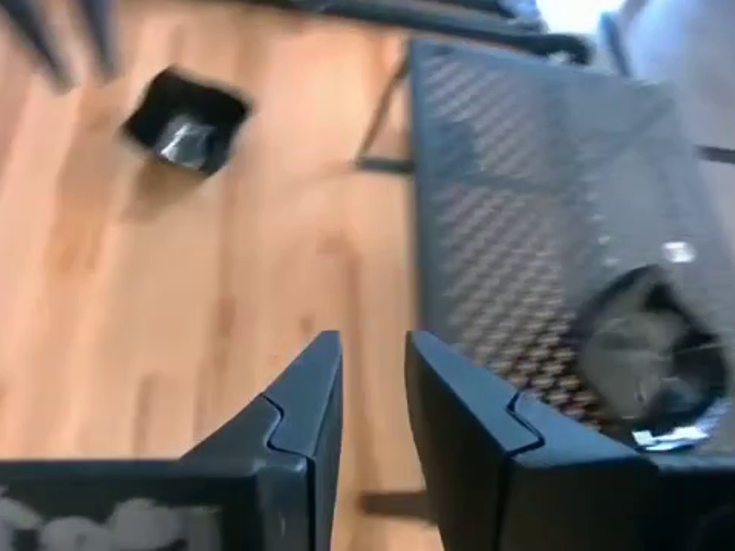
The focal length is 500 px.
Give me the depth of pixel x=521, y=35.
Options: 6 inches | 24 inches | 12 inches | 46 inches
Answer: 24 inches
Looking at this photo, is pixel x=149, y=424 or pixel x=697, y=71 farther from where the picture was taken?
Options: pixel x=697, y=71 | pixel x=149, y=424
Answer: pixel x=697, y=71
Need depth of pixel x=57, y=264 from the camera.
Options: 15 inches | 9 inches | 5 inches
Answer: 15 inches
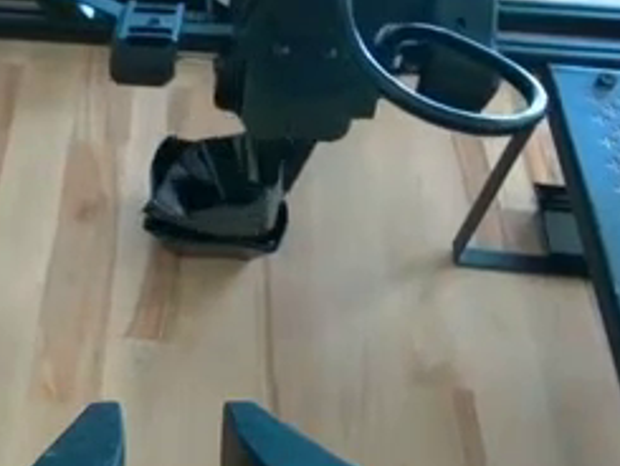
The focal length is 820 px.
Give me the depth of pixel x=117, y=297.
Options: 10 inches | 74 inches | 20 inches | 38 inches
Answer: 20 inches
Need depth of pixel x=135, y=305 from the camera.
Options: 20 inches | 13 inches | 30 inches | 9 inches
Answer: 20 inches
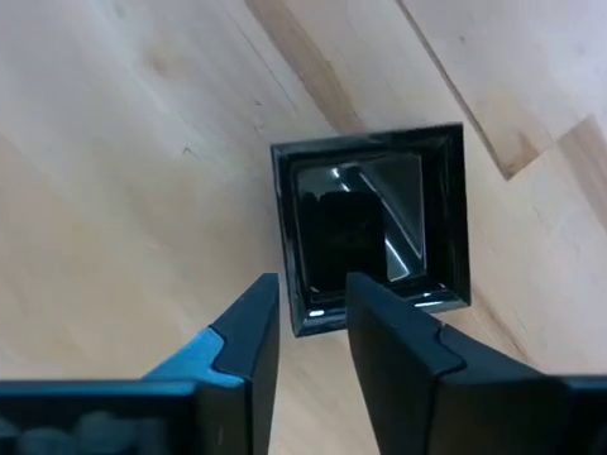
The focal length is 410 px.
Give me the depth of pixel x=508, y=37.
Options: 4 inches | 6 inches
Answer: 6 inches
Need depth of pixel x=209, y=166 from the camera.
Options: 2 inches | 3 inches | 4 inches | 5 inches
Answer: 5 inches
